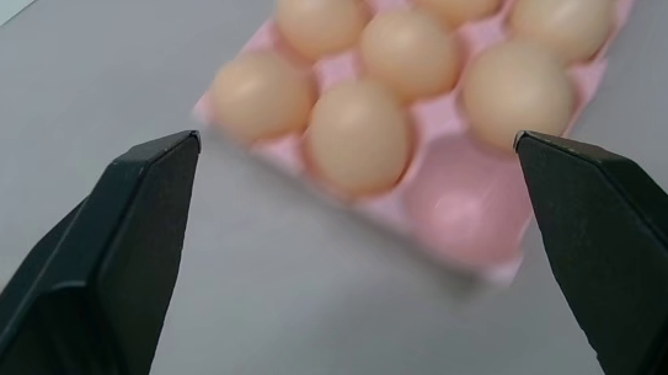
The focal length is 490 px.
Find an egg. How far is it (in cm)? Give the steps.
Pixel: (518, 89)
Edge pixels: (465, 111), (566, 76)
Apparent span = √((566 - 465)² + (111 - 76)²) = 107 px
Real span ≈ 3.6 cm
Depth = focal length · real span / apparent span = 490 · 3.6 / 107 = 16.5 cm
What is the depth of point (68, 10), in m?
0.285
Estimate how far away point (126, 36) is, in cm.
26.7
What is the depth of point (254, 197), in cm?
20.5
